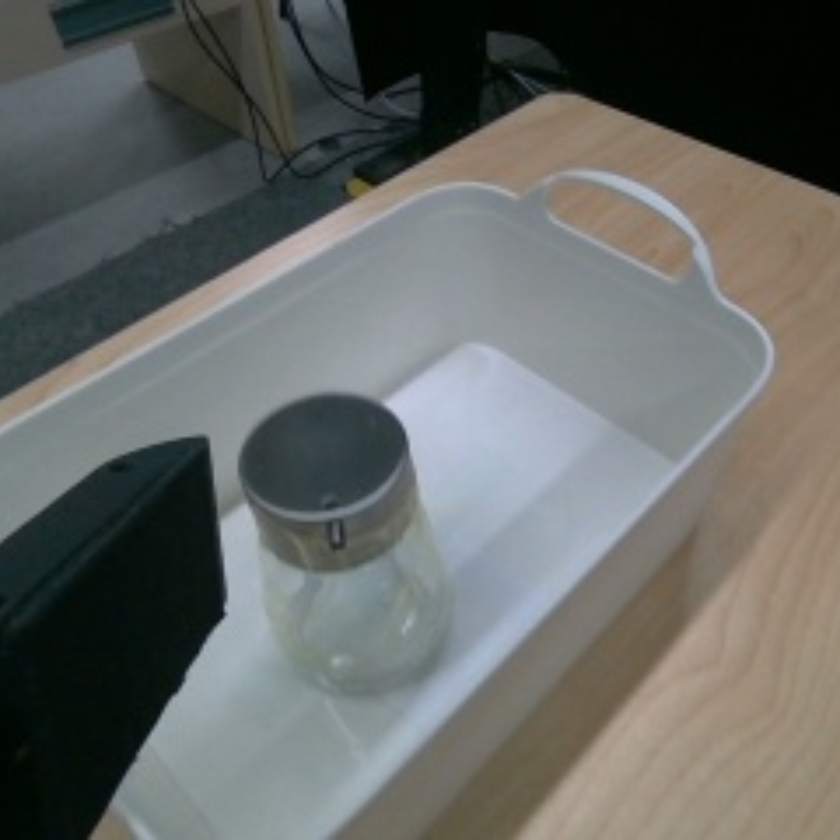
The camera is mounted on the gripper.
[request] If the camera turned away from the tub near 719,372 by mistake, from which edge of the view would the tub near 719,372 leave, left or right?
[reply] right
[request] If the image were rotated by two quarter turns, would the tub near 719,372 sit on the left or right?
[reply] left
